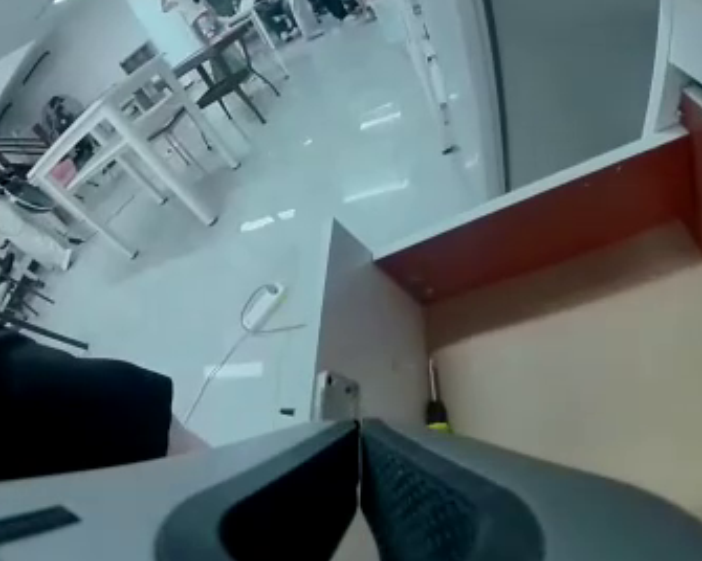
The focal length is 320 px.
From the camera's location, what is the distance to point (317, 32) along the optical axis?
3518 mm

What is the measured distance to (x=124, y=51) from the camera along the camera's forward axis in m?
3.695

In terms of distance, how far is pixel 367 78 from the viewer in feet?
6.369

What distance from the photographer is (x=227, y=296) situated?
49.49 inches

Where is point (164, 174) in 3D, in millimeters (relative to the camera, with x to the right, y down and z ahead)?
(-907, -504, 1369)

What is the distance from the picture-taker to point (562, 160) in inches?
23.67

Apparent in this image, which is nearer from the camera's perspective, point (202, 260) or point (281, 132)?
point (202, 260)

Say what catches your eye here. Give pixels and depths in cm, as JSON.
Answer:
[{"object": "open wooden drawer", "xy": [623, 369], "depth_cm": 19.5}, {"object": "yellow-handled screwdriver", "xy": [434, 409], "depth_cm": 27.2}]

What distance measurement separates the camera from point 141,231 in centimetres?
204.3

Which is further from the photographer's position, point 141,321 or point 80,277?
point 80,277

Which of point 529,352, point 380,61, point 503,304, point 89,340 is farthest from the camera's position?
point 380,61

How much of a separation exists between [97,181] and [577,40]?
187.79 inches

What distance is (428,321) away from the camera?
0.334 m

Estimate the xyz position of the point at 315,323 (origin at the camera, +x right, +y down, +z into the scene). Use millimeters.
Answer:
(-24, 28, 206)

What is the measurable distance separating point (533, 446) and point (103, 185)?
4.834m

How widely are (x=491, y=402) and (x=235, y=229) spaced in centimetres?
147.9

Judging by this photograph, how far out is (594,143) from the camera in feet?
1.826

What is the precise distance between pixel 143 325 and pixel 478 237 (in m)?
1.662
